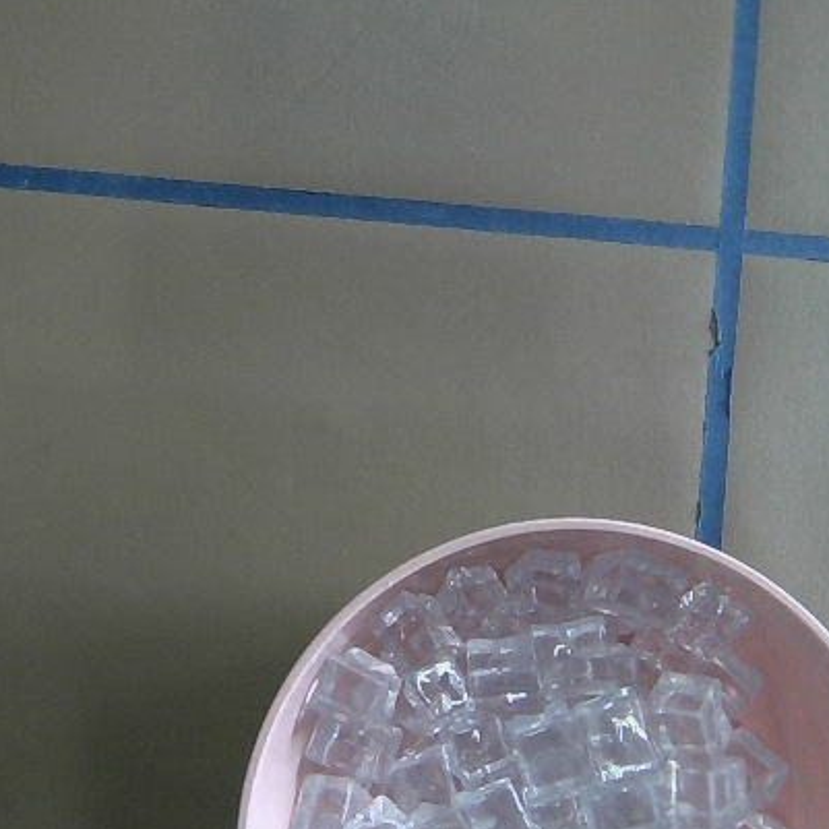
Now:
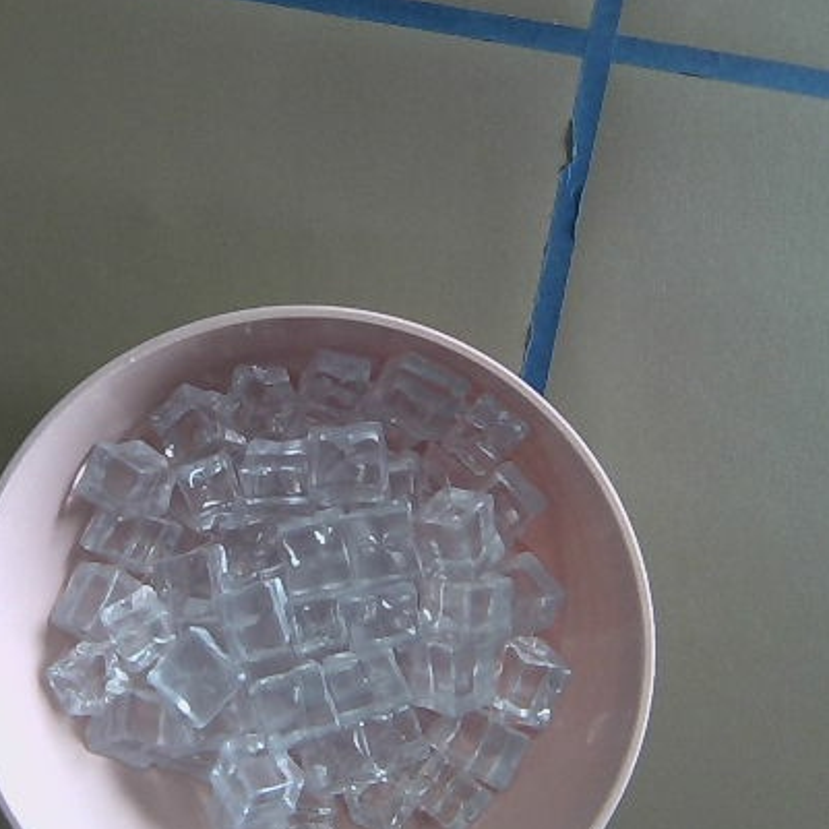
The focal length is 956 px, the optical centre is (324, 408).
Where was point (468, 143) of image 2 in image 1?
[621, 337]
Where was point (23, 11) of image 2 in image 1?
[200, 249]
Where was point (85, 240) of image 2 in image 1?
[269, 454]
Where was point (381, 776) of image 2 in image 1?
out of view
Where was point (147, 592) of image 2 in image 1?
[384, 803]
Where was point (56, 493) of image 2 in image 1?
[295, 710]
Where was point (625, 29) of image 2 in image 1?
[752, 224]
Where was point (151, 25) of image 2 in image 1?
[319, 253]
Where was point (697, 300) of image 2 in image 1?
out of view
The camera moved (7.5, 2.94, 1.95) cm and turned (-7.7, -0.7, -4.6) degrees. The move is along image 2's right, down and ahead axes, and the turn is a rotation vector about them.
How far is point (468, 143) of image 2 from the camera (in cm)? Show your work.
Match in image 1: (621, 337)
Lens distortion: small
Without the rotation = (621, 337) rotated by (7.7, 0.7, 4.6) degrees = (649, 231)
Disparity in x = 649 - 468 = 181 px
Pixels from centre = 649 - 324 = 325 px
Depth = (focal length × move right - pixels from centre × move ahead) / disparity = (956 × 7.5 - 325 × 1.95) / 181 = (7170 - 633.75) / 181 = 6536.25 / 181 = 36.1 cm
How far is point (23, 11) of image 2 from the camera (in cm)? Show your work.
Match in image 1: (200, 249)
Lens distortion: small
Without the rotation = (200, 249) rotated by (7.7, 0.7, 4.6) degrees = (227, 104)
Disparity in x = 227 - 23 = 204 px
Pixels from centre = 227 - 324 = -97 px
Depth = (focal length × move right - pixels from centre × move ahead) / disparity = (956 × 7.5 - (-97) × 1.95) / 204 = (7170 - (-189.15)) / 204 = 7359.15 / 204 = 36.1 cm
